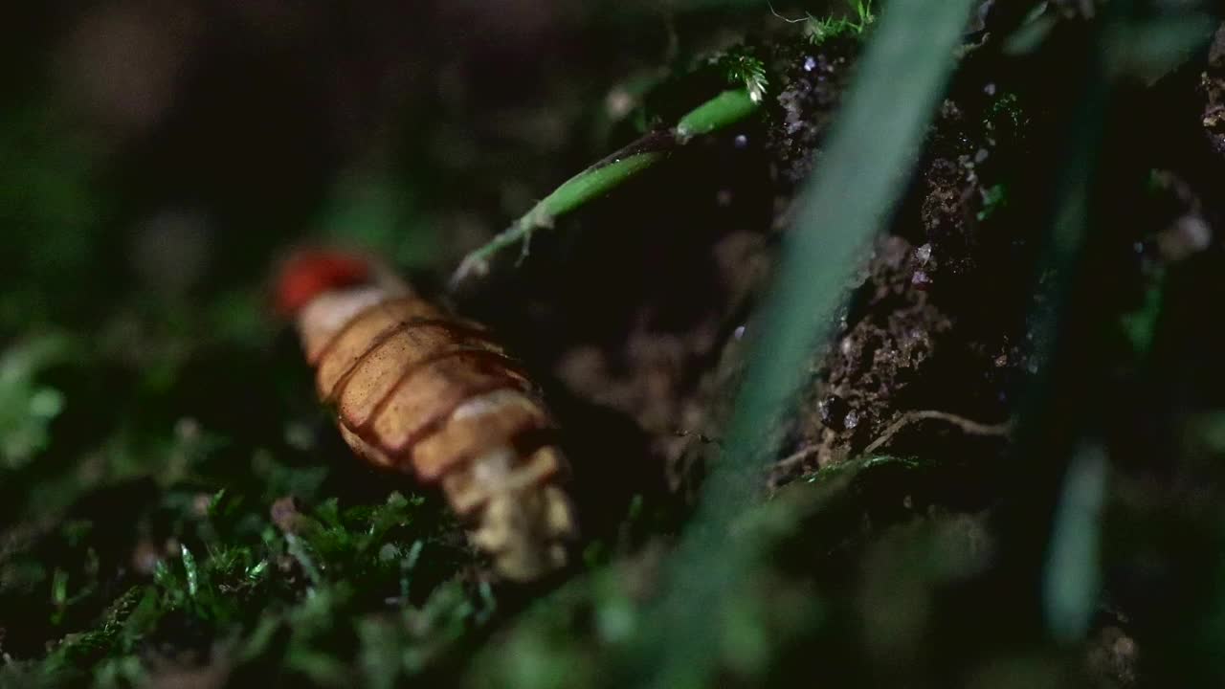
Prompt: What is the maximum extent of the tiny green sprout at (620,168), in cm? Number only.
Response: 1.4

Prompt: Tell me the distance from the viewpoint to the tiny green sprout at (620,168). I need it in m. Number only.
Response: 0.050

